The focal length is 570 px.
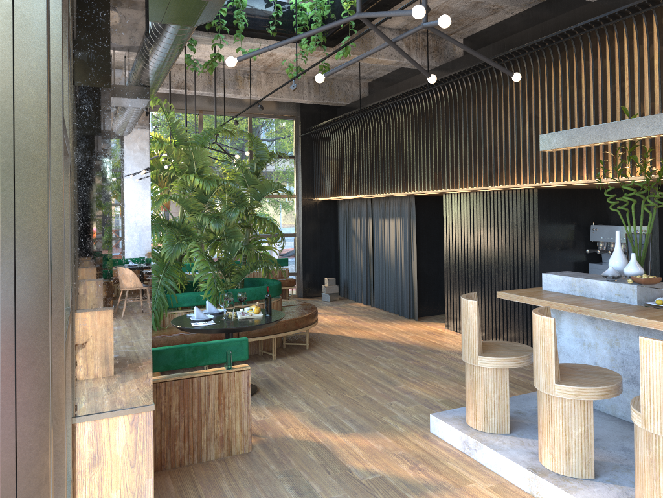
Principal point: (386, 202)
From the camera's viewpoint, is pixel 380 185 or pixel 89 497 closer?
pixel 89 497

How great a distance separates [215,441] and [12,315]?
11.6 ft

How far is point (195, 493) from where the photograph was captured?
3696 mm

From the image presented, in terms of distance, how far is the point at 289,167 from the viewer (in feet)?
39.5

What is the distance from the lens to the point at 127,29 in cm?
305

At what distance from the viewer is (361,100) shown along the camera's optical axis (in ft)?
36.8

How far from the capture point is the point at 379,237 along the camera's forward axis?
1043cm

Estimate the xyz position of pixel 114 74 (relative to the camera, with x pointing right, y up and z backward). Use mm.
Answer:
(-1429, 671, -3018)

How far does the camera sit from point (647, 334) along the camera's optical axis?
4.25m

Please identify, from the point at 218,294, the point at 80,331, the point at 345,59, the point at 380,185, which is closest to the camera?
the point at 80,331

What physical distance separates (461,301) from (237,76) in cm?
775

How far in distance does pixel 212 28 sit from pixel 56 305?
5.71 meters

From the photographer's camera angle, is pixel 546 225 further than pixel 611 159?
Yes

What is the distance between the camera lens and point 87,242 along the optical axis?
2.95 metres

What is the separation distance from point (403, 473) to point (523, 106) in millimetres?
4015

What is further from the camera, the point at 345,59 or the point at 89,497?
the point at 345,59

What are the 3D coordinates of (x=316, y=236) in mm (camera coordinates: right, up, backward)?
(-1466, -699, -12039)

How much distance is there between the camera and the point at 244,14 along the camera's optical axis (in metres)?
7.02

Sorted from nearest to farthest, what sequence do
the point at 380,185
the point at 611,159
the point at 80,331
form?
the point at 80,331, the point at 611,159, the point at 380,185

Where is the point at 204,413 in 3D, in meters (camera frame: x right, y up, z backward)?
(-1.31, -1.52, -4.17)

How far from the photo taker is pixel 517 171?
21.0ft

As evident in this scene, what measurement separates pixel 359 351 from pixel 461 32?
192 inches

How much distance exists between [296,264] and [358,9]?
30.7 feet
